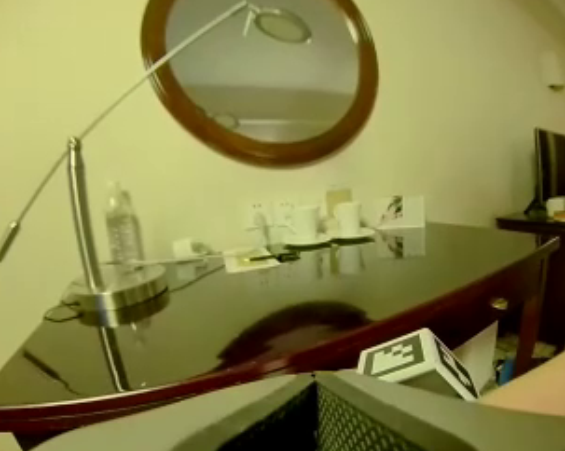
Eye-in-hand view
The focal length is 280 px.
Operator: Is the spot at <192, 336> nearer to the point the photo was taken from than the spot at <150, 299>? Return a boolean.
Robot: true
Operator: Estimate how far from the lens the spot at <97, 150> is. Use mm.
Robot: approximately 681 mm
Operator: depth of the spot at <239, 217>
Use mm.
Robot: approximately 829 mm
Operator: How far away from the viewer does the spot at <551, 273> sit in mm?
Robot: approximately 1018 mm
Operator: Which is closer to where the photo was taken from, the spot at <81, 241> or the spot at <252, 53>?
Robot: the spot at <81, 241>
